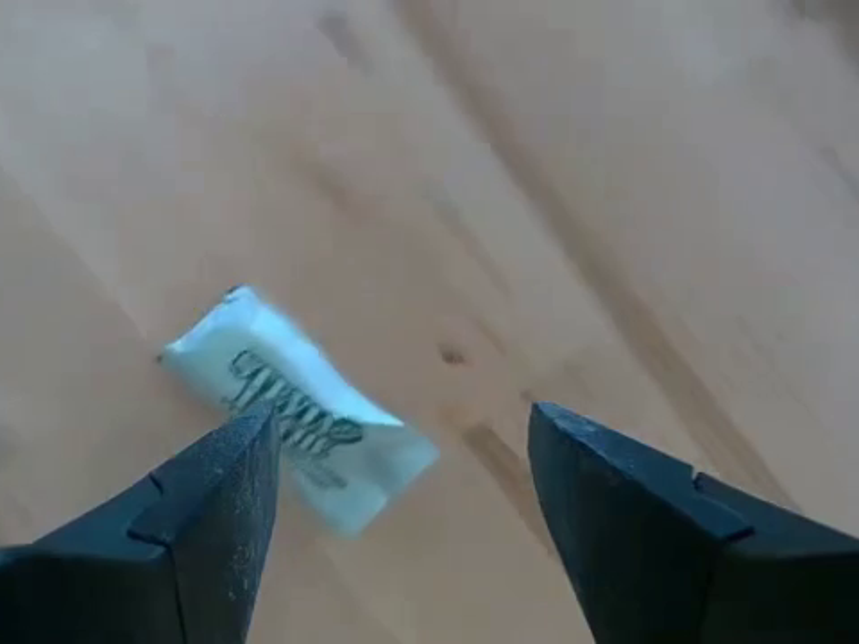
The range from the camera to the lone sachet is 13 cm.
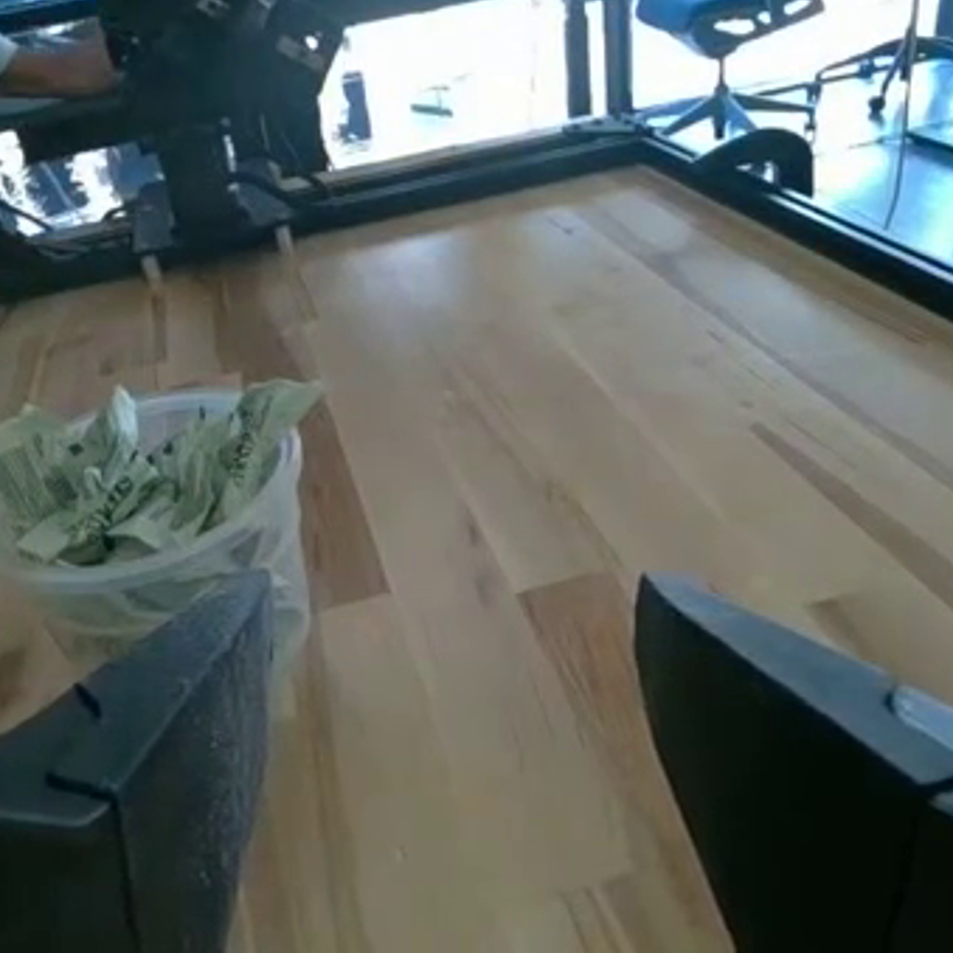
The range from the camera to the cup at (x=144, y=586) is 26 cm.
